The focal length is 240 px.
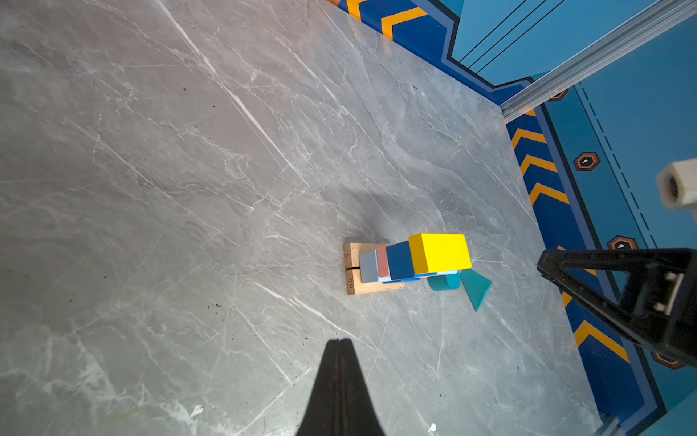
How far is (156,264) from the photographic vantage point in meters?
0.189

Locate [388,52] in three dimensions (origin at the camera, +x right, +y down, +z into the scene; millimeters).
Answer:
(92, -285, 460)

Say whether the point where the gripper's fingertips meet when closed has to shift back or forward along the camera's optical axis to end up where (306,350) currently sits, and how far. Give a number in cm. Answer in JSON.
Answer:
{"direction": "forward", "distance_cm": 13.5}

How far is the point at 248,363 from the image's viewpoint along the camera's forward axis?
20.2 cm

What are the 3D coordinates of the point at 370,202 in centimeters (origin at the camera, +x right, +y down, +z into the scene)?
(4.0, -1.4, 32.4)

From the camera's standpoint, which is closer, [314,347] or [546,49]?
[314,347]

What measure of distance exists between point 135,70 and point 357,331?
1.042 ft

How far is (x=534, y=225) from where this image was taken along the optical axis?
0.581 meters

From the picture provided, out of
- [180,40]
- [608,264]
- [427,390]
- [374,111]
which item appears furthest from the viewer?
[374,111]

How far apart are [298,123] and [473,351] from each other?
1.238 feet

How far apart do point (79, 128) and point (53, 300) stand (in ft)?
0.392

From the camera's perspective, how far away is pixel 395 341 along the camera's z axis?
28.2cm

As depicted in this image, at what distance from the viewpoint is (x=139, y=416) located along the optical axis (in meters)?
0.162

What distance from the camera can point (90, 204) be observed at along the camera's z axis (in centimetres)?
17.9

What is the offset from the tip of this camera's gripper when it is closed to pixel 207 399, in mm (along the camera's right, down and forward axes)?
(-98, 79, 88)

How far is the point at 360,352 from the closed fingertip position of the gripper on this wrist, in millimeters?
184

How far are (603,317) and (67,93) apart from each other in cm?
45.0

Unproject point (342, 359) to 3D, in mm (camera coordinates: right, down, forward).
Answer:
(1, 45, 80)

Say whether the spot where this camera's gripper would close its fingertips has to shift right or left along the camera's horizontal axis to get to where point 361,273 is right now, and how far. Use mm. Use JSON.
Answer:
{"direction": "right", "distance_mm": 24}

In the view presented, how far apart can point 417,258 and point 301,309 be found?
0.119 metres

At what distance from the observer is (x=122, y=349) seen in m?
0.167

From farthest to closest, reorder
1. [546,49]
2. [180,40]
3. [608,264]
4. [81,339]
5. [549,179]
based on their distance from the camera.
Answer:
[549,179] → [546,49] → [180,40] → [608,264] → [81,339]

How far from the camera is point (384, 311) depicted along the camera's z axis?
0.286m

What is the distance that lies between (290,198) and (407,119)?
0.275 metres

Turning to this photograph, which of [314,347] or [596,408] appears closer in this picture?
[314,347]

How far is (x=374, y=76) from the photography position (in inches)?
16.30

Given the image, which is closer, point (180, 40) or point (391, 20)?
point (180, 40)
